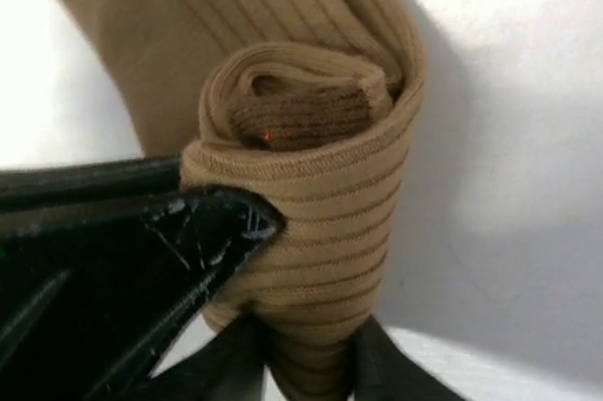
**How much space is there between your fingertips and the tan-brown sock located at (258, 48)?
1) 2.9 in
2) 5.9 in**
1

